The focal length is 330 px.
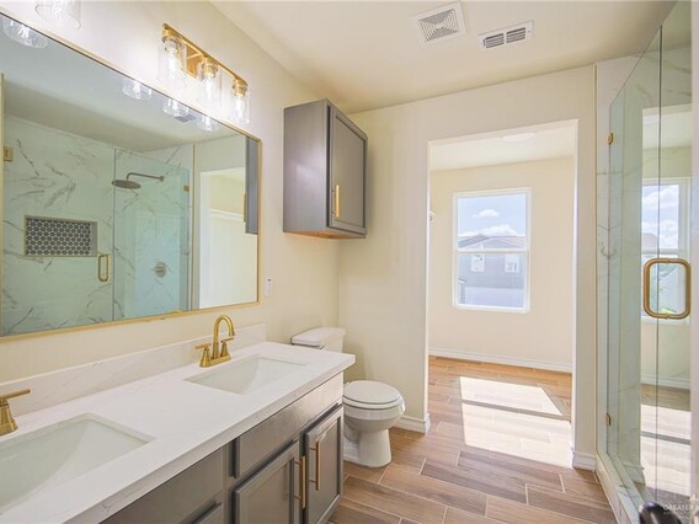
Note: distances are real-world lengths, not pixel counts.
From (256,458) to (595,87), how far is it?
2800 millimetres

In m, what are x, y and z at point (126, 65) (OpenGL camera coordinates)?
(-0.87, 0.76, -1.25)

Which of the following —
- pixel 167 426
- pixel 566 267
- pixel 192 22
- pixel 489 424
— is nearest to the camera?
pixel 167 426

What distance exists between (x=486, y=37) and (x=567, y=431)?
2.86m

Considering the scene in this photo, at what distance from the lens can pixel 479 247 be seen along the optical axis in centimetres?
454

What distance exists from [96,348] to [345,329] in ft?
6.26

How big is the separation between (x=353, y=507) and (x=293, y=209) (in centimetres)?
175

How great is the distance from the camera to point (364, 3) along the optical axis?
164 cm

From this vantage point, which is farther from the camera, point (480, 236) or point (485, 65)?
point (480, 236)

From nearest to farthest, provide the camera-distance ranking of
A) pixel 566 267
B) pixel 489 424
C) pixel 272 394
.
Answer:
pixel 272 394 → pixel 489 424 → pixel 566 267

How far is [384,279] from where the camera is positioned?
8.97 ft

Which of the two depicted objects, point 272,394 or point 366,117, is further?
point 366,117

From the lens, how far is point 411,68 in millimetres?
2198

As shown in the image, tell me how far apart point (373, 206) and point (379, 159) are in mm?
389

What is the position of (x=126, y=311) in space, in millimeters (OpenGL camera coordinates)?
(-864, -192, -1244)

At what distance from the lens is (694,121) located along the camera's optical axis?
2.40 ft

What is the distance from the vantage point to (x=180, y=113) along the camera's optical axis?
1469 mm

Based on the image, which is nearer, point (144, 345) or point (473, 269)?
point (144, 345)

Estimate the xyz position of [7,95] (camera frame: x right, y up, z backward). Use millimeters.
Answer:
(-1003, 489, -935)

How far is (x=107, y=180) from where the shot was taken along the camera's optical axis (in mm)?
1177

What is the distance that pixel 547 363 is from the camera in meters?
4.13

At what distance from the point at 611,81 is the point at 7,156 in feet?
9.84

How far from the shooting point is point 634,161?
1.88 m
